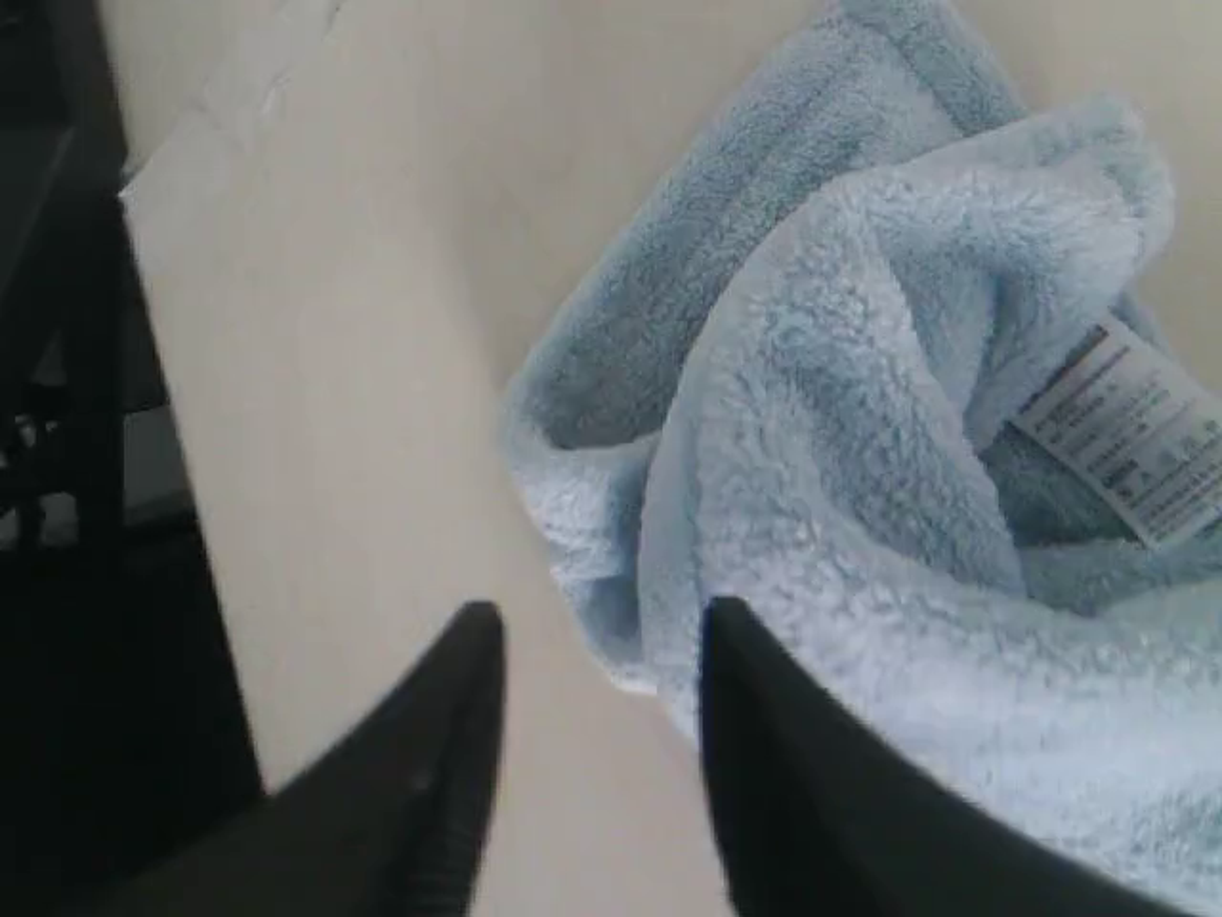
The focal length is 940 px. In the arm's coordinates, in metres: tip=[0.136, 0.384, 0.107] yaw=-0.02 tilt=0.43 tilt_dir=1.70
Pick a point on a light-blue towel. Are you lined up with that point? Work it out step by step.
Light-blue towel: at (862, 344)
Going straight down, the gripper lands at: (623, 594)
Gap right in the image ≈ 0.043 m
Gap up in the image ≈ 0.050 m
Image right, in the arm's axes = (cos(yaw), sin(yaw)) = (cos(-0.02), sin(-0.02)) = (1.000, -0.020)
Image up, in the arm's axes = (-sin(yaw), cos(yaw)) = (0.020, 1.000)
Move = gap right × image right + gap up × image up = 0.043 × (1.000, -0.020) + 0.050 × (0.020, 1.000) = (0.044, 0.049) m
Target = tip + move = (0.136, 0.384) + (0.044, 0.049) = (0.180, 0.433) m
Length of the move = √(0.044² + 0.049²) = 0.066 m
Lined up (within 0.02 m)? 0.066 ≥ 0.02, so no
